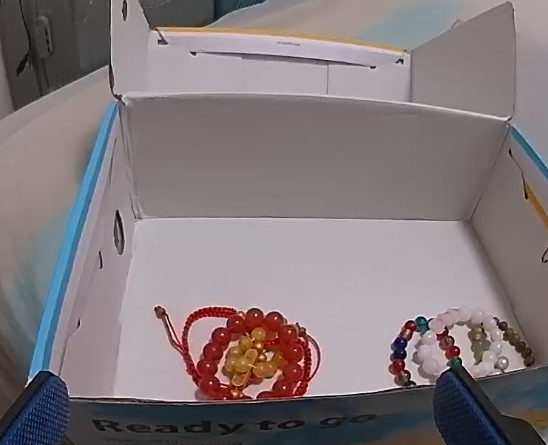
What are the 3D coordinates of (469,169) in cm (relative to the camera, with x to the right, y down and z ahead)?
(18.0, -5.0, 38.9)

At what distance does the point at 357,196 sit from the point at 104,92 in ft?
1.107

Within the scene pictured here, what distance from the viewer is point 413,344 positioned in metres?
0.317

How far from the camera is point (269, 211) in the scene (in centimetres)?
40.0

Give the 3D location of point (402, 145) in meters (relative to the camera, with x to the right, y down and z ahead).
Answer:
(0.108, -0.065, 0.369)

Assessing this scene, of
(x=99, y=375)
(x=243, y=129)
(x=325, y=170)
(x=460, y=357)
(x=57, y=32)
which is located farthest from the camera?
(x=57, y=32)

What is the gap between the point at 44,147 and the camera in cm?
43.6

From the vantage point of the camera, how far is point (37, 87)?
2.632 feet

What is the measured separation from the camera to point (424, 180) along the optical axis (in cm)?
39.5

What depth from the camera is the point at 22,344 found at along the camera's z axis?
0.338 meters

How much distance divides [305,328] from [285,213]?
12.0cm

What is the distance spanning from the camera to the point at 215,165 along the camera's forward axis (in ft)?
1.185

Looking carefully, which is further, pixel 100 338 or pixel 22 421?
pixel 100 338

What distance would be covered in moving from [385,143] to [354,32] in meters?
0.665

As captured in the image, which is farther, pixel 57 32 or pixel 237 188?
pixel 57 32

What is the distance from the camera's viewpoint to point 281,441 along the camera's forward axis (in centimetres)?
19.7
